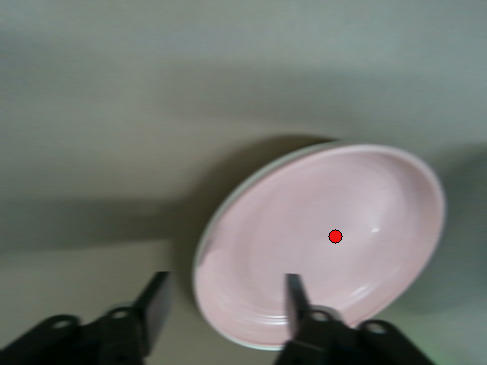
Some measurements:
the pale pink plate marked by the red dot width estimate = 0.197m
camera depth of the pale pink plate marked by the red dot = 0.235m
